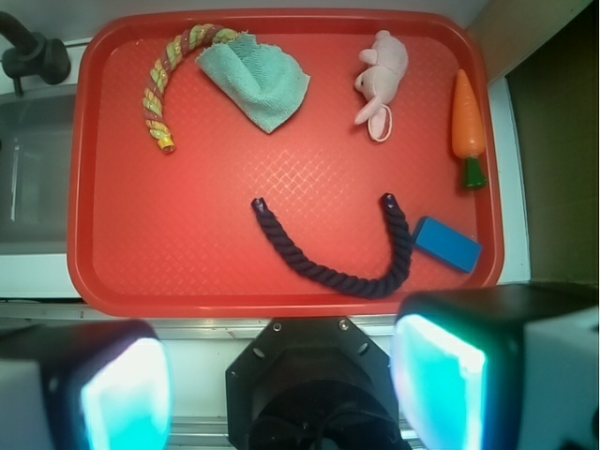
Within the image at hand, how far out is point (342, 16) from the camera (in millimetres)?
304

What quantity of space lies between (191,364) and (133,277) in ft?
0.32

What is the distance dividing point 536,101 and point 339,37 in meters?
0.21

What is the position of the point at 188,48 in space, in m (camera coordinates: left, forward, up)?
(0.096, 0.299, 0.181)

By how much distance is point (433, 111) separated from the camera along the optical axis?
30.7 centimetres

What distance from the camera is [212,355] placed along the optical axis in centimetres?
28.3

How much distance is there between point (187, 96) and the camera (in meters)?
0.30

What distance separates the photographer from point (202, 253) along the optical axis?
11.42 inches

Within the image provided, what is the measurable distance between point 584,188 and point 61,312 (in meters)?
0.49

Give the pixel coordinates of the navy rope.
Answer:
(328, 277)

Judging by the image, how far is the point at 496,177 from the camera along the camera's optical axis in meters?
0.28

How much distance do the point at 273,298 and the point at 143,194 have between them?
0.519 feet

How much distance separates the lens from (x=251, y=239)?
29.2cm

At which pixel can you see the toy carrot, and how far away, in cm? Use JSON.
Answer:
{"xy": [466, 127], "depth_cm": 28.7}

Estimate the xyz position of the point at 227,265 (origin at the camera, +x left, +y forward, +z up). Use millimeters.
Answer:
(54, 290, -34)

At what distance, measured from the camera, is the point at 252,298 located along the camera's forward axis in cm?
28.6

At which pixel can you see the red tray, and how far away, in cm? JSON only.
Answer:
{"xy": [281, 282], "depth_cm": 29.0}
